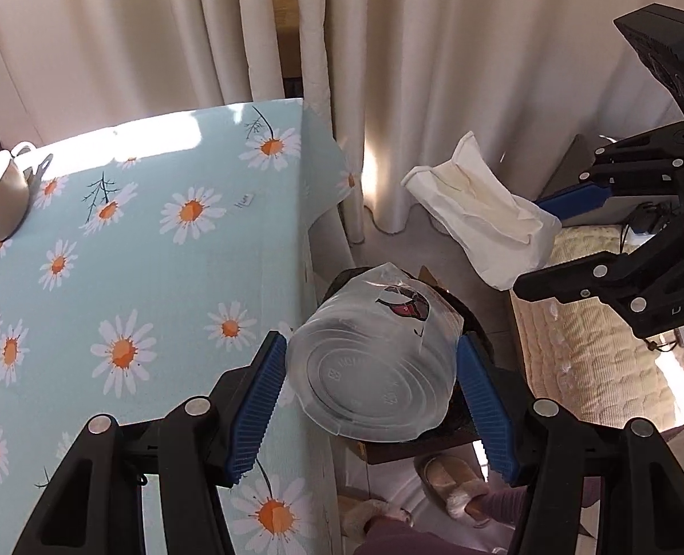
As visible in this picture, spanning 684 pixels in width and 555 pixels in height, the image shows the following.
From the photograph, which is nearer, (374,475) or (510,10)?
(510,10)

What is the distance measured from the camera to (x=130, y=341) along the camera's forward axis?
22.8cm

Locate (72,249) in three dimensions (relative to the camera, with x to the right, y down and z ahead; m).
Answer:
(-0.261, -0.021, 0.266)

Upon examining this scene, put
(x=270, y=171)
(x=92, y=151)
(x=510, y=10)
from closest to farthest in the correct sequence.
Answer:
1. (x=270, y=171)
2. (x=92, y=151)
3. (x=510, y=10)

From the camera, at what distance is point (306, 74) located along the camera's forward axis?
2.058 ft

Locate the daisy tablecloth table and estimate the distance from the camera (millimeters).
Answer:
[114, 279], 252 millimeters

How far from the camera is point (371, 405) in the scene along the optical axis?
131 millimetres

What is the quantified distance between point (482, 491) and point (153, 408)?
78.7 centimetres

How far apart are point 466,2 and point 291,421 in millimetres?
774

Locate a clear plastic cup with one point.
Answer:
(371, 370)

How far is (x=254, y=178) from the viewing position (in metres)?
0.30

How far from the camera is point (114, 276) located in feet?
0.83

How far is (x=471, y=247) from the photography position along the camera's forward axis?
7.20 inches

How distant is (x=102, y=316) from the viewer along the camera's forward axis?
0.776 ft

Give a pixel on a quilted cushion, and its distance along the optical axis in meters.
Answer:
(600, 353), 0.546 meters

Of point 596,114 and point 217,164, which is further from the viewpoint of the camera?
point 596,114

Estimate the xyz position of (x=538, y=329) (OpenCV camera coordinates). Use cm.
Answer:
(44.5, 12.7, 70.8)

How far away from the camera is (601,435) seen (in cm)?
6.3

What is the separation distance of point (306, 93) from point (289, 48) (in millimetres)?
108

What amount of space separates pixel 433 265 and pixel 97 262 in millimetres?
954
